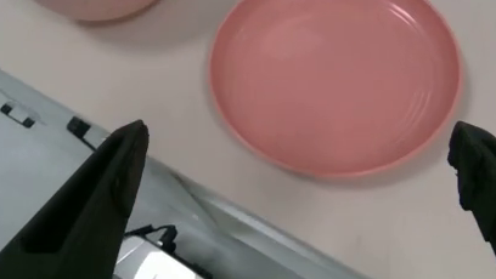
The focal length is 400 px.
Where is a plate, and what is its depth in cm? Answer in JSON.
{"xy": [336, 69], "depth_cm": 28.7}
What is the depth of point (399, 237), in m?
0.24
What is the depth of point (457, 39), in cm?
28.8
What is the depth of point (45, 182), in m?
1.11
